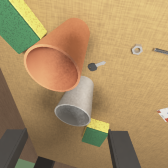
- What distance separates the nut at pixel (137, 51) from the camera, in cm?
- I'd estimate 25.1 centimeters.
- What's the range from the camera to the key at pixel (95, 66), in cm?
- Estimated at 29.5 centimeters.
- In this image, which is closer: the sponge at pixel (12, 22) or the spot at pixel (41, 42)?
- Pretty sure it's the spot at pixel (41, 42).
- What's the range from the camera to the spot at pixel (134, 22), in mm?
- 223 millimeters.
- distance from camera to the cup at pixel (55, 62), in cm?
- Its depth is about 23.2 centimeters.
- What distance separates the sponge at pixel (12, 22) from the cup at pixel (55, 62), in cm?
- I'd say 9.7 centimeters.
